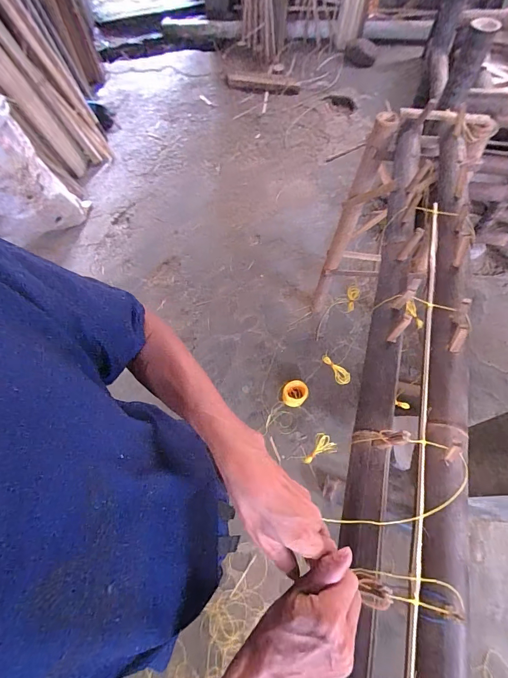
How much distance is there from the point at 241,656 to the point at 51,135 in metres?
2.60

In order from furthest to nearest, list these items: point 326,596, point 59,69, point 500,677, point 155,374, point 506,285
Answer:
point 59,69 > point 506,285 > point 500,677 > point 155,374 > point 326,596

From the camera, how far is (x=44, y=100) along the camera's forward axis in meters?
2.00

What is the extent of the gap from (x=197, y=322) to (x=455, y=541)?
138.4cm

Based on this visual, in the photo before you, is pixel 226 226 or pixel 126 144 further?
pixel 126 144

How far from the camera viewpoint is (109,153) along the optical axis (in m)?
2.22

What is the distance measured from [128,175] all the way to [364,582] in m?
2.38

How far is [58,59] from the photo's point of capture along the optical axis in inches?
83.68

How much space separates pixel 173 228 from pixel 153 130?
999 millimetres

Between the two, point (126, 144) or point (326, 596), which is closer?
point (326, 596)

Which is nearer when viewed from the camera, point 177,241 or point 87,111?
point 177,241

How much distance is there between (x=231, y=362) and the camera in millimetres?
1604

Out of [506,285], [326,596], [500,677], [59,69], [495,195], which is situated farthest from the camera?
[59,69]

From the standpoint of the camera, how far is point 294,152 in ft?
7.13

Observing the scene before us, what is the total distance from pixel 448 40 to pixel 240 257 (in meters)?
1.21

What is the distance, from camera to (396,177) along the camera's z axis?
0.75 metres

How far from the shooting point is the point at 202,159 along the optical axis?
7.111 ft

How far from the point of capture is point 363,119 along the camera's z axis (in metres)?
2.15

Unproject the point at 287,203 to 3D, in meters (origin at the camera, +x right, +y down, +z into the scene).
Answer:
(0.196, -0.785, 2.004)

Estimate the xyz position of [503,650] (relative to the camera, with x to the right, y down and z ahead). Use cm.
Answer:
(77.9, 97.3, 107.7)

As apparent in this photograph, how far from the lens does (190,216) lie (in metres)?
1.99

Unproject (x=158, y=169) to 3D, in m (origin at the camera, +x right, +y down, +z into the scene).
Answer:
(-0.601, -1.066, 2.168)

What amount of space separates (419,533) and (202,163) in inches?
88.33
